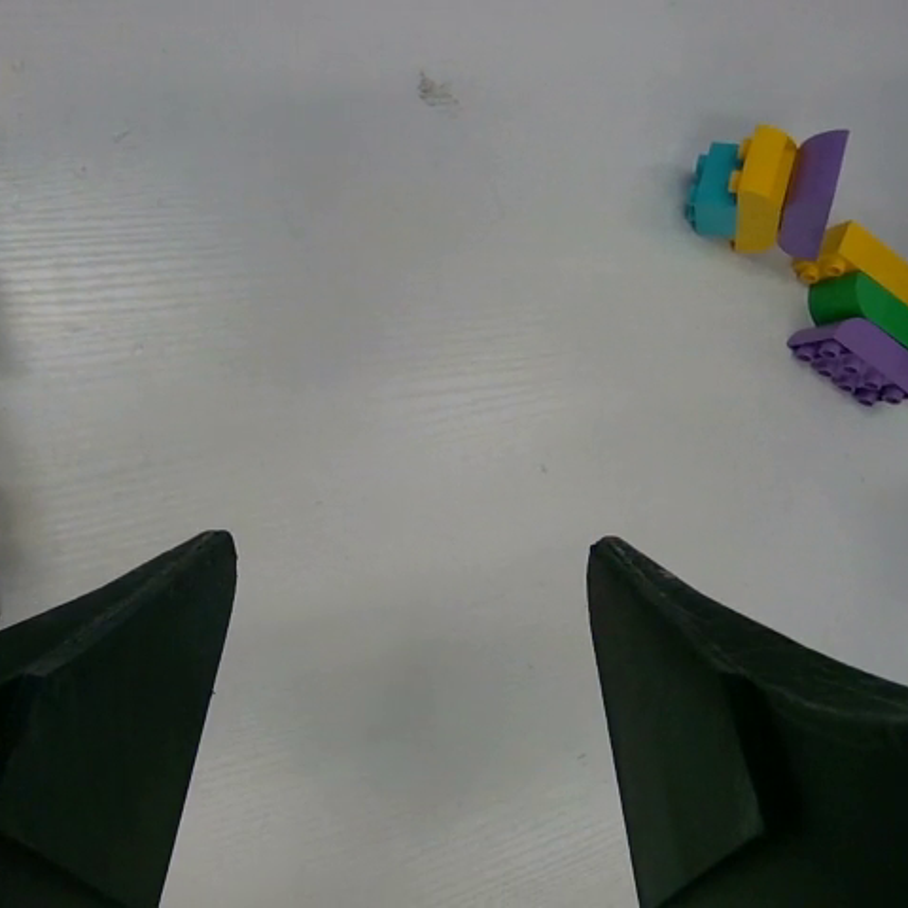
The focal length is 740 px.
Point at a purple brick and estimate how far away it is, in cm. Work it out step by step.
Position in the image: (821, 156)
Edge pixels: (795, 258), (826, 133)
Apparent size = sqrt((826 - 795)^2 + (258 - 133)^2) = 129 px
Real size ≈ 5.9 cm
Depth = focal length * real size / apparent size = 740 * 5.9 / 129 = 33.8 cm
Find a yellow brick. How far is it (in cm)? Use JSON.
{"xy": [770, 150], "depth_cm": 32.0}
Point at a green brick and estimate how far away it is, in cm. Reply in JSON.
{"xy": [854, 294], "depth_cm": 36.4}
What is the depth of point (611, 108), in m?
0.355
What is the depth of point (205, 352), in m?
0.298
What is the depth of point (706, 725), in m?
0.083
